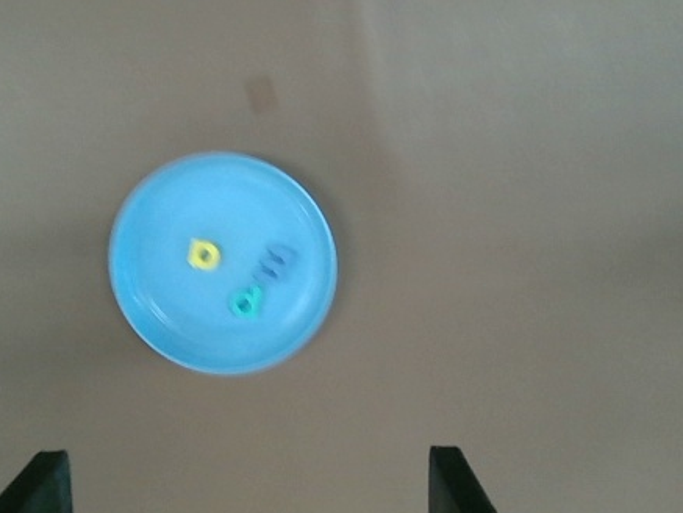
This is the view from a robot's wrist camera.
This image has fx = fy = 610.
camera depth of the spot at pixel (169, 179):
0.51 m
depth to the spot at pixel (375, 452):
0.61 m
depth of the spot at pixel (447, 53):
0.53 m
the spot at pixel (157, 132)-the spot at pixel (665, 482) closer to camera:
The spot at pixel (157, 132)
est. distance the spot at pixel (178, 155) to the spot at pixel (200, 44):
0.10 m
